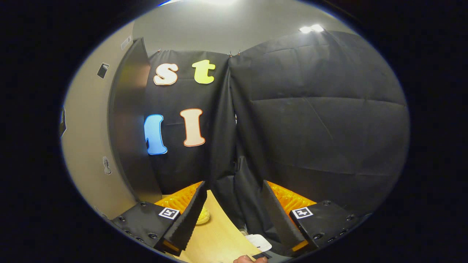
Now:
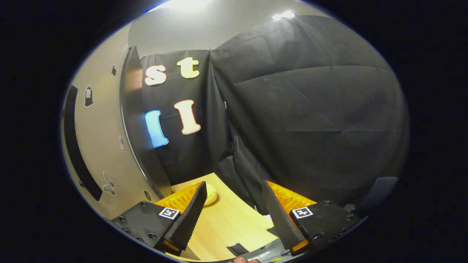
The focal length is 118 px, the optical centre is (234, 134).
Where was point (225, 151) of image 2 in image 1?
[226, 170]
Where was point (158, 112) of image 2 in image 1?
[160, 117]
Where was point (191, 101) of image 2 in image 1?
[200, 111]
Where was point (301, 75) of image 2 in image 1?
[330, 104]
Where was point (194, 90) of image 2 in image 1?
[205, 99]
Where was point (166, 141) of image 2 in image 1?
[165, 151]
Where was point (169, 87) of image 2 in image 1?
[178, 91]
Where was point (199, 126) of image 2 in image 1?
[203, 140]
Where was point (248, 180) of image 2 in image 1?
[244, 202]
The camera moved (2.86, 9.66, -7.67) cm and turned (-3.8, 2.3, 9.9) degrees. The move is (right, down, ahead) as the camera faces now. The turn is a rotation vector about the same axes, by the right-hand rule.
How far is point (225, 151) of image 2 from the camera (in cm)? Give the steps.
Same point in image 1: (226, 170)
Lens distortion: too large to triangulate
Depth ≈ 91.4 cm
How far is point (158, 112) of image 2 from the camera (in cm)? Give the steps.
Same point in image 1: (160, 117)
Lens distortion: too large to triangulate
Depth ≈ 67.8 cm
